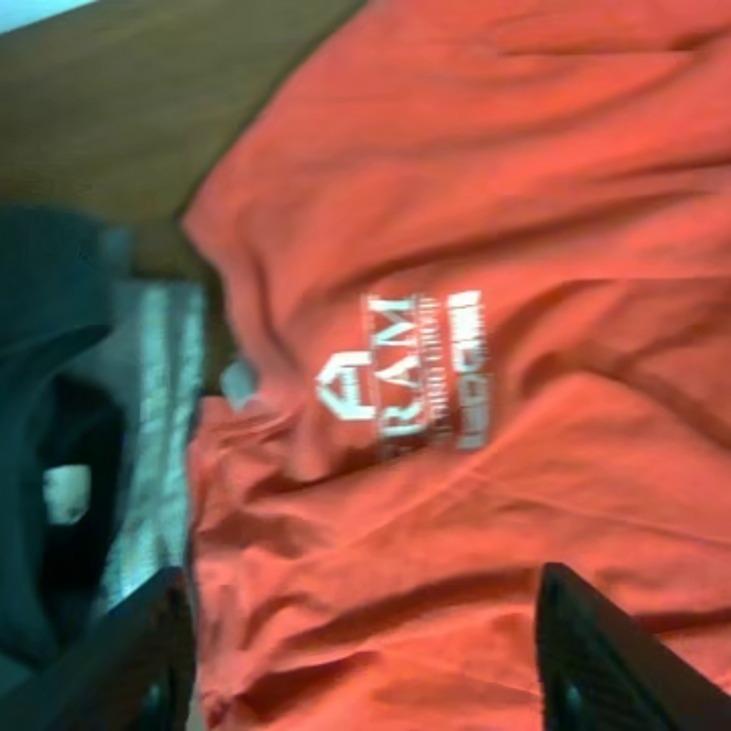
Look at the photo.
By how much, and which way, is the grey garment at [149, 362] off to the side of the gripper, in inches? left: 4.6 inches
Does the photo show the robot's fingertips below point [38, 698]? no
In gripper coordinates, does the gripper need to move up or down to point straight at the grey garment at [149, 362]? down
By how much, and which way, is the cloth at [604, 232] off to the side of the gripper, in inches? right: 5.1 inches
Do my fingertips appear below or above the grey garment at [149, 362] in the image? below
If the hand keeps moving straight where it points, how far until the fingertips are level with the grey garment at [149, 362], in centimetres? 24.6 centimetres
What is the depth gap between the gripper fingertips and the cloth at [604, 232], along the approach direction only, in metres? 0.291 metres
